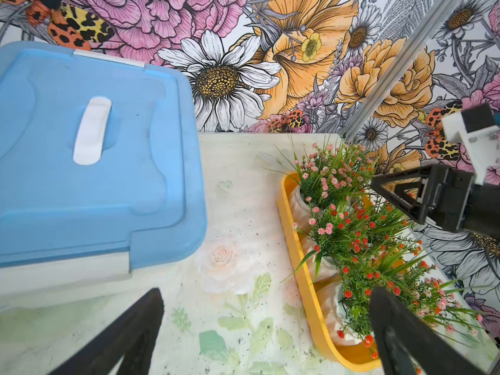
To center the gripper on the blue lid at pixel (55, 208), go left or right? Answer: left
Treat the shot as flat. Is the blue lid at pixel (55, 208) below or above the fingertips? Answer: above
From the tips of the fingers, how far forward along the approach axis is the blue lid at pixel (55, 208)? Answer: 9.8 centimeters
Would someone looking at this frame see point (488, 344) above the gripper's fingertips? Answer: no
